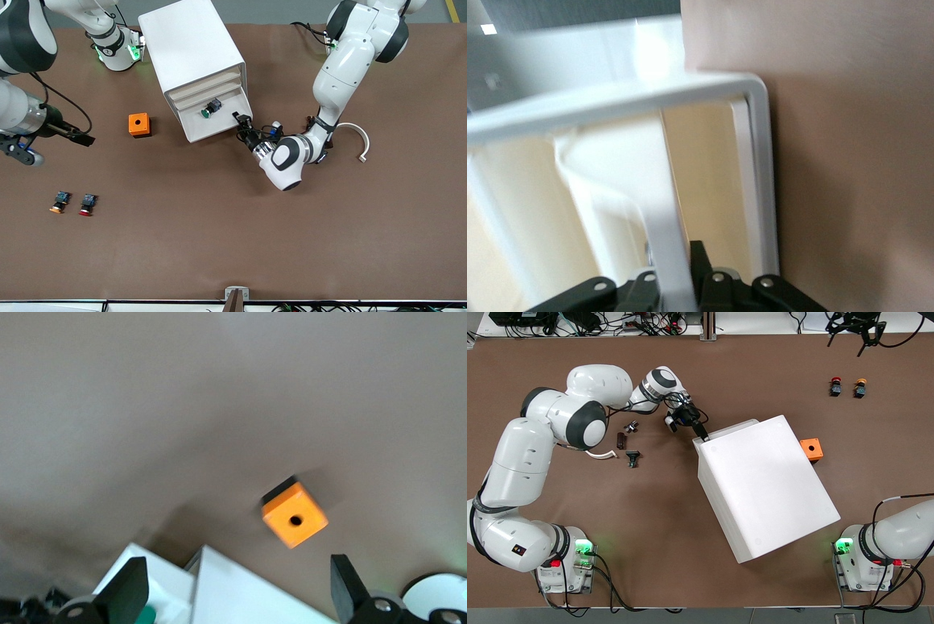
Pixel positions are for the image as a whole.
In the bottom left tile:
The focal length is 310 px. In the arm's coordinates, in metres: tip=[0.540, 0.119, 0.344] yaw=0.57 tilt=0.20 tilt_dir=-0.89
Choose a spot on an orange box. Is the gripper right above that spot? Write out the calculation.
Orange box: at (294, 519)
Spot straight below the gripper: (245, 417)
Gap right in the image ≈ 0.076 m
Gap up in the image ≈ -0.158 m
Image right, in the arm's axes = (cos(yaw), sin(yaw)) = (cos(0.57), sin(0.57)) = (0.842, 0.540)
Image up, in the arm's axes = (-sin(yaw), cos(yaw)) = (-0.540, 0.842)
Move = gap right · image right + gap up · image up = 0.076 · (0.842, 0.540) + (-0.158) · (-0.540, 0.842) = (0.149, -0.092) m
Goal = tip + move = (0.540, 0.119) + (0.149, -0.092) = (0.689, 0.027) m
Length of the move = √(0.149² + (-0.092)²) = 0.175 m
Lined up (within 0.02 m)? 0.175 ≥ 0.02, so no
